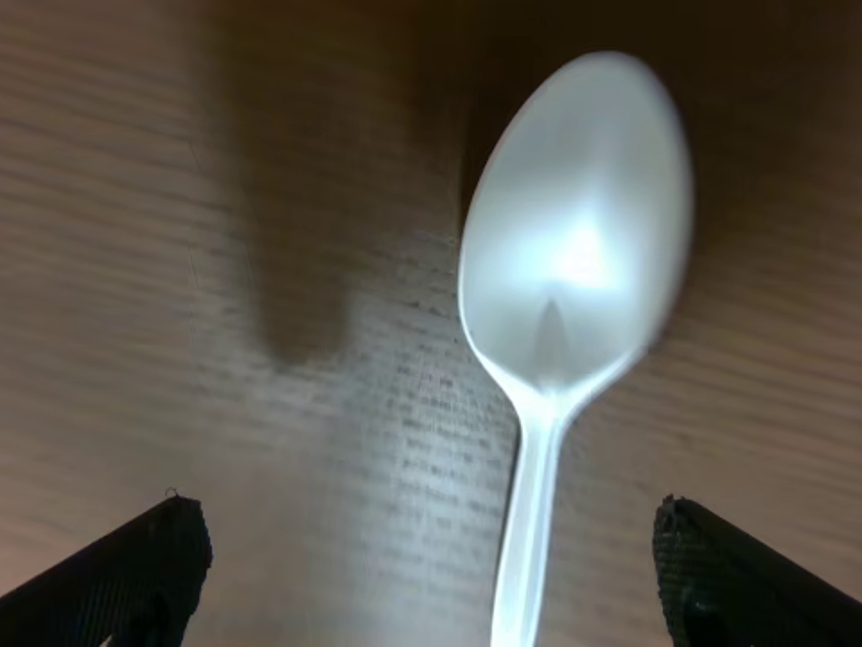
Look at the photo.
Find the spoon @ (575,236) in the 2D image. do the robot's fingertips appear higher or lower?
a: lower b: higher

a

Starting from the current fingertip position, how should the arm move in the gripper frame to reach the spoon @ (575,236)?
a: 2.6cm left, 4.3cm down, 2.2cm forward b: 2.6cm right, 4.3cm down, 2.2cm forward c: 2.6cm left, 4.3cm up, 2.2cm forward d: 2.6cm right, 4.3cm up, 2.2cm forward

d

